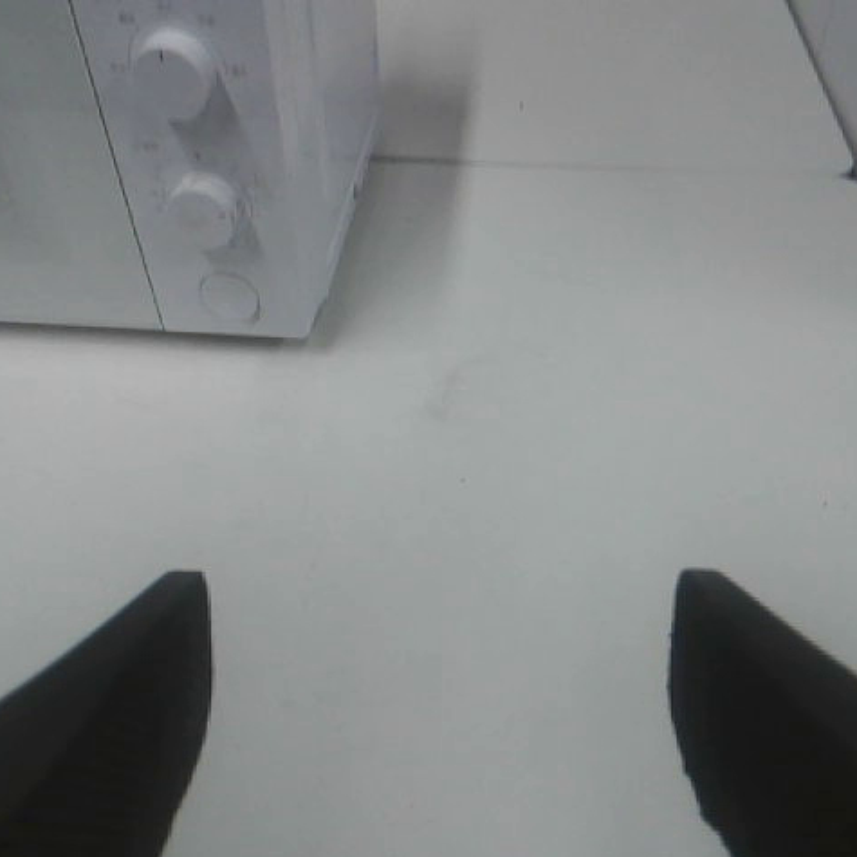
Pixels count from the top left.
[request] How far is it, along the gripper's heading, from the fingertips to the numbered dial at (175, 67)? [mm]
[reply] 351
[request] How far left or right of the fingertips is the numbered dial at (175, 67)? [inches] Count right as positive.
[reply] -4.6
